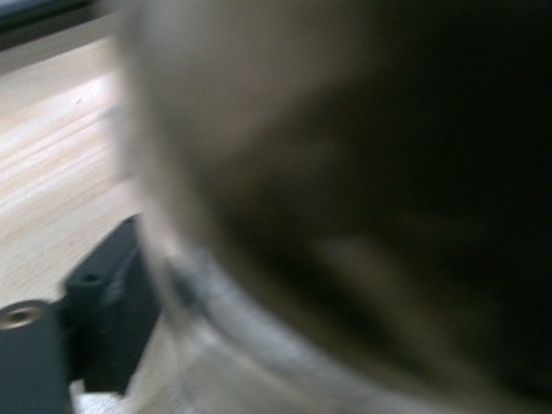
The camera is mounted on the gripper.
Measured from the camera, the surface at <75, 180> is 14 centimetres away.
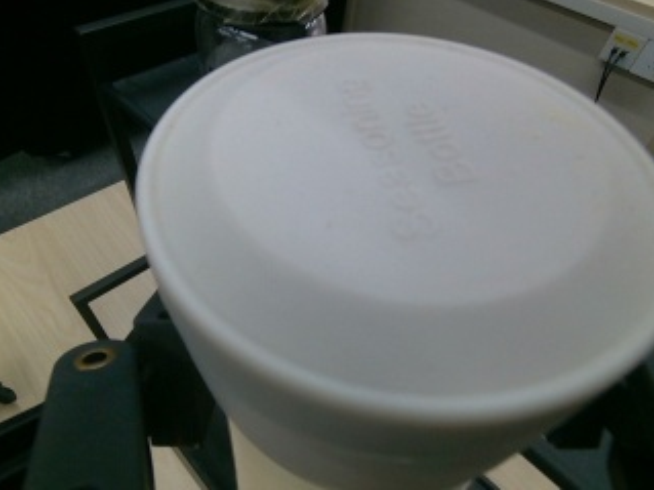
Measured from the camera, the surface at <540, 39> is 141 centimetres away.
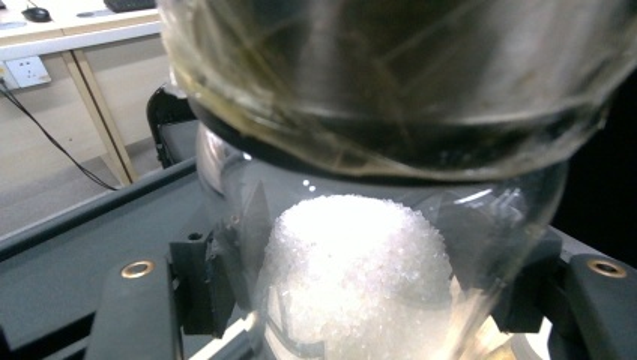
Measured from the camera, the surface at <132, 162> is 177 centimetres away.
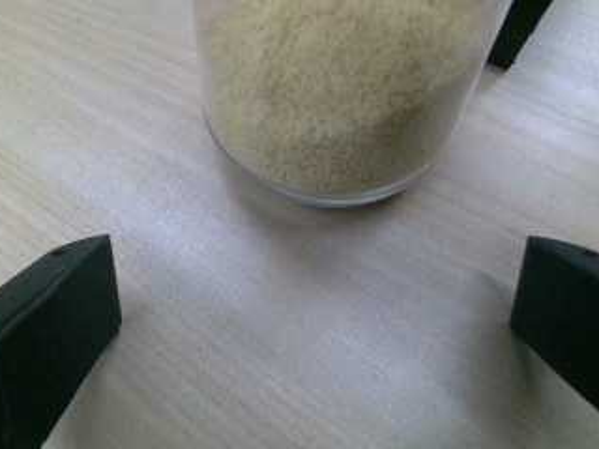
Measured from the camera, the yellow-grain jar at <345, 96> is 9 centimetres away.
